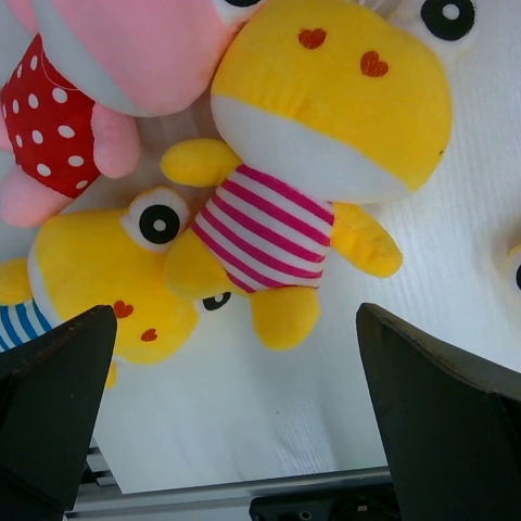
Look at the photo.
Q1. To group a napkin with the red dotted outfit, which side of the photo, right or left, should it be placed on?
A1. left

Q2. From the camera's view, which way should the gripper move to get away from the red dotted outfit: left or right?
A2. right

